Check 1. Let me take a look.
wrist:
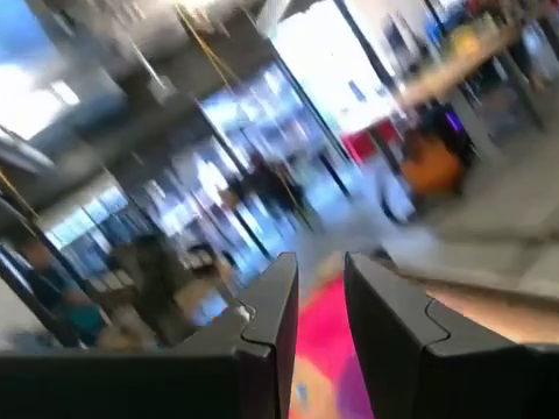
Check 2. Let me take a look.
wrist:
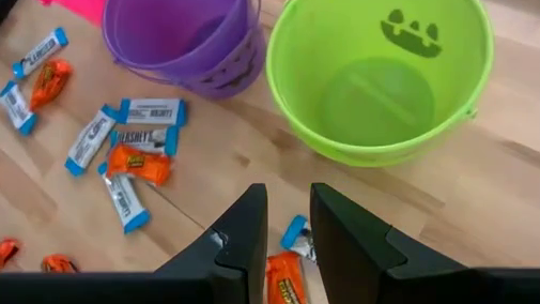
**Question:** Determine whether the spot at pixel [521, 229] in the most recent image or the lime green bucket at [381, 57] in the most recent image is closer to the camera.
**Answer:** spot at pixel [521, 229] in the most recent image

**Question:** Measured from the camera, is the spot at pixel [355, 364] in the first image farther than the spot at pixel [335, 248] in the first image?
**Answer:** No

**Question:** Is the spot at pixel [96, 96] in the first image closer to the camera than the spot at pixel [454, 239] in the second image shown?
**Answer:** No

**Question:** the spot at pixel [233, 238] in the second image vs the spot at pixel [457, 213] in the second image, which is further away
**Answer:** spot at pixel [457, 213] in the second image

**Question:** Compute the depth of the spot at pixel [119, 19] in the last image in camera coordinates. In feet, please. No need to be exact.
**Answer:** 1

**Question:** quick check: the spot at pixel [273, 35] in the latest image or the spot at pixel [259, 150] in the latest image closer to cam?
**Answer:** spot at pixel [273, 35] in the latest image

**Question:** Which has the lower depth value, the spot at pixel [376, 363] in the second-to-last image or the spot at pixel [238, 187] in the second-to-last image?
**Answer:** spot at pixel [376, 363] in the second-to-last image

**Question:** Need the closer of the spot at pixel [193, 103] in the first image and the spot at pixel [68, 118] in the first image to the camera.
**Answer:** spot at pixel [68, 118] in the first image

